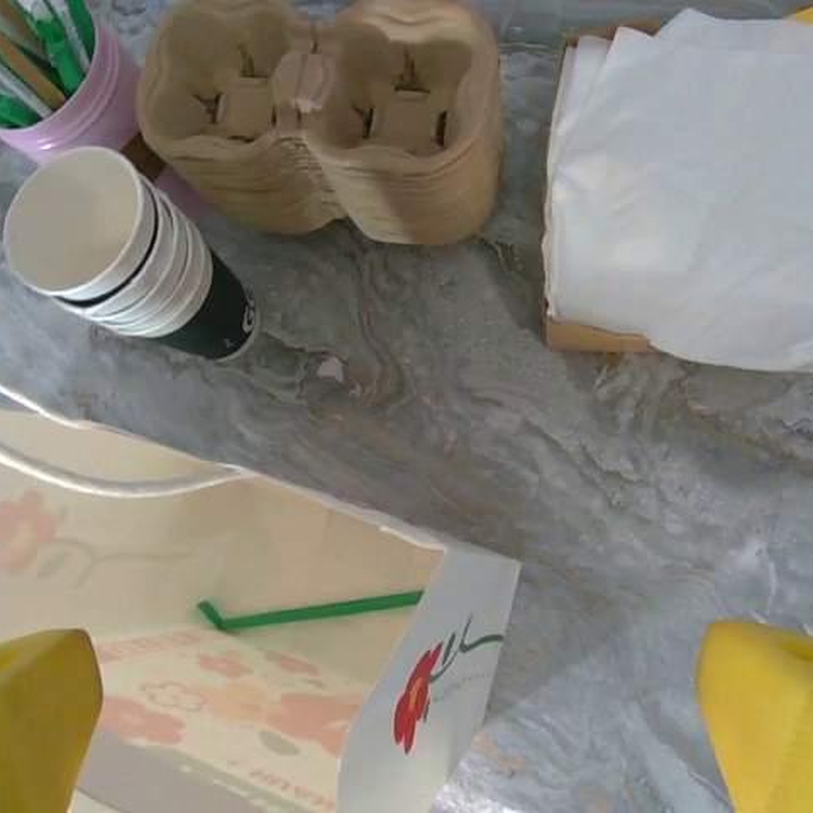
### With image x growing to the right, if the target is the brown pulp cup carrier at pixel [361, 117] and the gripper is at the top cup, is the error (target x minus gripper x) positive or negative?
positive

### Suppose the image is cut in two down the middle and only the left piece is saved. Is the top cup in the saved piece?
yes

